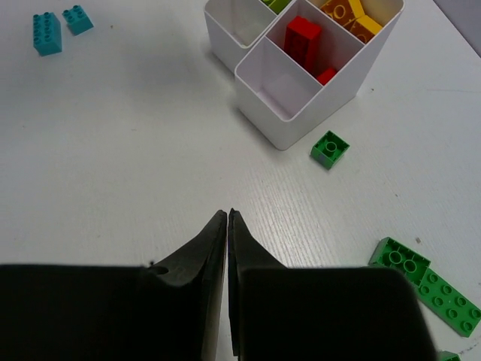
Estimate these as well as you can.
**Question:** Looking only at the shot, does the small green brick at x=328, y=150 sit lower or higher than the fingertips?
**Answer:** higher

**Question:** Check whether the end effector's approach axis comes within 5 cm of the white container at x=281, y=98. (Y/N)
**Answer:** N

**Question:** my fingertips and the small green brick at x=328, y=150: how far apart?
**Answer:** 23.5 cm

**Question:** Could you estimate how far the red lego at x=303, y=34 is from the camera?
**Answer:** 30.1 cm

